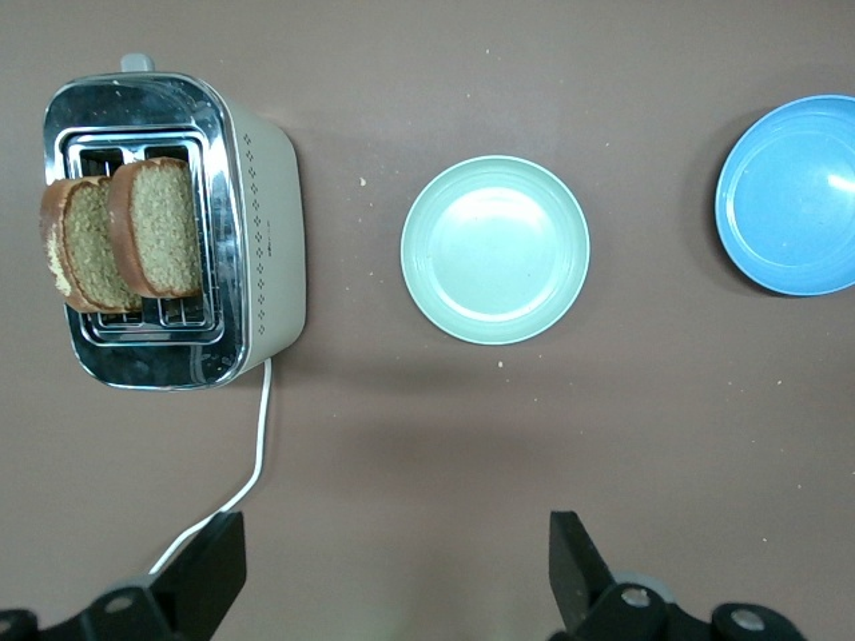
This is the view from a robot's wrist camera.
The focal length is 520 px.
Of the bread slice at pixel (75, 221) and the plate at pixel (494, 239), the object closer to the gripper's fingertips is the bread slice.
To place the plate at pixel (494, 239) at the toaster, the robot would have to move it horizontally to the left in the image.
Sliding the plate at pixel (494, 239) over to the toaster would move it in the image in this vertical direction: up.
